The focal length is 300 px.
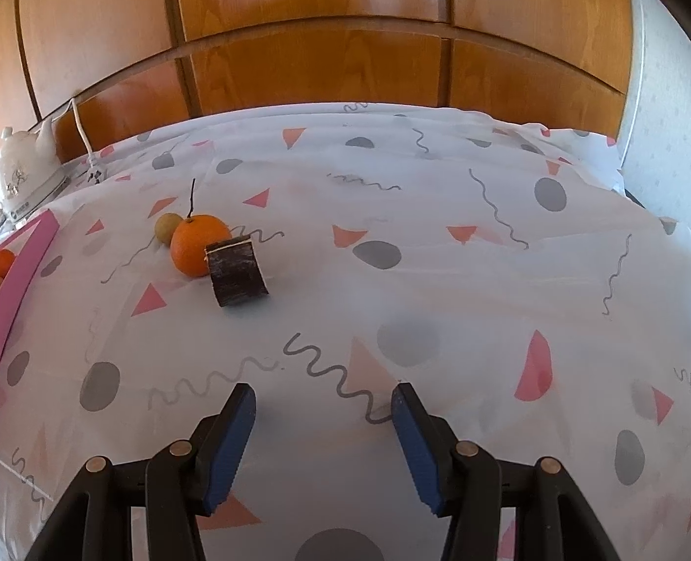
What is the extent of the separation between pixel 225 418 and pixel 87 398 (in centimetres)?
10.5

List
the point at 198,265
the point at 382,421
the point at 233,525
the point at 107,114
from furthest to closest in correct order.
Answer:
the point at 107,114 → the point at 198,265 → the point at 382,421 → the point at 233,525

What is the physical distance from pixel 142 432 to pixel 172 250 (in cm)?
11.0

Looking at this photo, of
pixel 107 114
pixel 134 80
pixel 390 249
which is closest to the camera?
pixel 390 249

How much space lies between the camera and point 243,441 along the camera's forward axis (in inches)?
3.57

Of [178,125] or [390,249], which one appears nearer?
[390,249]

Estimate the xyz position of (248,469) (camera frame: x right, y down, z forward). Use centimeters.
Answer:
(-3.7, 7.3, 9.6)

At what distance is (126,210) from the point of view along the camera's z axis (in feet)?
0.819

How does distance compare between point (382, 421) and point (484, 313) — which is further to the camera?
point (484, 313)

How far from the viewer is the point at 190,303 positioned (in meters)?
0.161

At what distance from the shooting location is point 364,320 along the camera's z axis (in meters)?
0.152

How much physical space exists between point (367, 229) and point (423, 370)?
0.363ft

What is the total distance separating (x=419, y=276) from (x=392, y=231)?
1.81 inches

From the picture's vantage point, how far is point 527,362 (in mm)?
129

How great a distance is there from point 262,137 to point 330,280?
21.6 cm

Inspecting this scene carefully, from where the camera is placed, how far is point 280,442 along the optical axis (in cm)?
10.6

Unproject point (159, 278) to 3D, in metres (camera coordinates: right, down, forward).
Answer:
(-0.125, -0.004, 0.177)

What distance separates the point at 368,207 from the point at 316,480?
18.8 cm

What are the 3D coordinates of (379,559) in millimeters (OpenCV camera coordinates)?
(14, 96, 71)

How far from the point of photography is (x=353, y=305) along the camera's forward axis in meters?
0.159

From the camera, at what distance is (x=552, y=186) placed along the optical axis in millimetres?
203

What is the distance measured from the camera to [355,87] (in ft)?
1.238

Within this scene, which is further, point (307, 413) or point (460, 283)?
point (460, 283)
